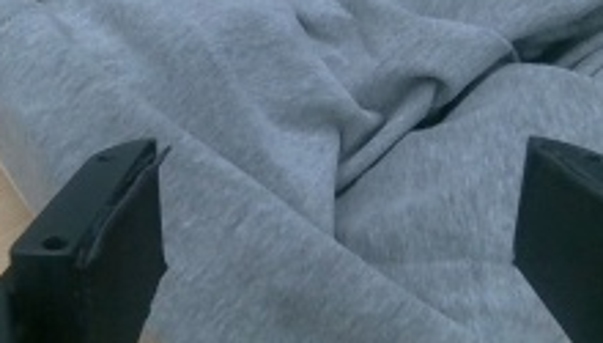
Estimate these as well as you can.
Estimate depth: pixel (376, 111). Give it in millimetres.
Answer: About 212 millimetres from the camera.
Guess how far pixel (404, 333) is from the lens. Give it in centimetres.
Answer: It's roughly 15.6 centimetres from the lens.
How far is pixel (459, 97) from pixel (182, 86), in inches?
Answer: Best guess: 3.9 inches.
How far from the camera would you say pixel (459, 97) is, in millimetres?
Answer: About 214 millimetres from the camera.
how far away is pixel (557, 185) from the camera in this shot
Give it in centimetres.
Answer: The camera is 9.0 centimetres from pixel (557, 185).
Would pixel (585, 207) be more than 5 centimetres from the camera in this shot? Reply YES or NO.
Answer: YES
